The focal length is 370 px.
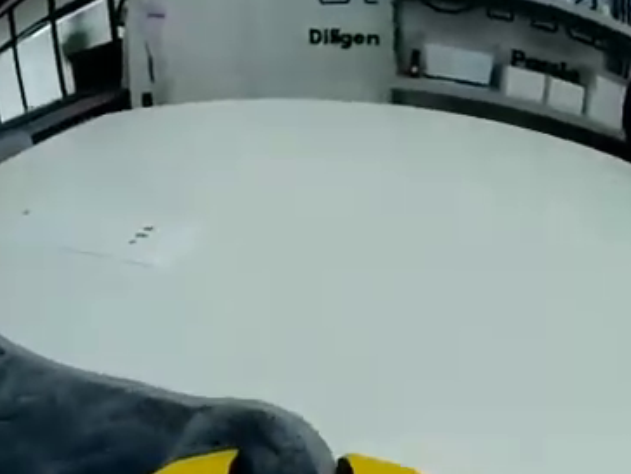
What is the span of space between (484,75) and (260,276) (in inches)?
79.65

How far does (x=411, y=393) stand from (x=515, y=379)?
0.170 feet

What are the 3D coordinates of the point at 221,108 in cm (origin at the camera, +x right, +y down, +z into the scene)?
(-18.3, -26.3, 69.3)

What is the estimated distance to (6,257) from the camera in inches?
9.46

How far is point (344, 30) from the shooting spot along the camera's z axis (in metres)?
2.090

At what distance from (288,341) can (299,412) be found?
1.55 inches

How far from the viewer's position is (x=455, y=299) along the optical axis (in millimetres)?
189

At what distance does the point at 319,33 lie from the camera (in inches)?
84.10

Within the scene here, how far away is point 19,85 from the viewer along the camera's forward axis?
3.454 meters

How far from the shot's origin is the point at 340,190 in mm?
315

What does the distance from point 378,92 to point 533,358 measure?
2313 mm

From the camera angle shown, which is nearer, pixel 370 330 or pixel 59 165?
pixel 370 330

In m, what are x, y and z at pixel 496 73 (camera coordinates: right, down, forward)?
(1.048, -0.967, 1.795)

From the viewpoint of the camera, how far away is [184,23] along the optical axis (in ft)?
7.010

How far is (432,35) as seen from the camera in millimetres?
1946

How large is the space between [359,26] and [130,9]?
4.823 feet

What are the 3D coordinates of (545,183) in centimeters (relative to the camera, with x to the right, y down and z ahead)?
(26.1, -6.9, 35.8)

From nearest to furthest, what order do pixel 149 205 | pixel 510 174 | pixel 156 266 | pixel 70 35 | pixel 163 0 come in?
pixel 156 266 → pixel 149 205 → pixel 510 174 → pixel 163 0 → pixel 70 35

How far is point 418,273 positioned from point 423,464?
118 mm

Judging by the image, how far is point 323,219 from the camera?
0.267 metres

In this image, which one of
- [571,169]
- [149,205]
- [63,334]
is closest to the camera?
[63,334]

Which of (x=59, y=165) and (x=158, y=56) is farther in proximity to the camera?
(x=158, y=56)

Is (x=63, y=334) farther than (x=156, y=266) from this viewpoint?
No
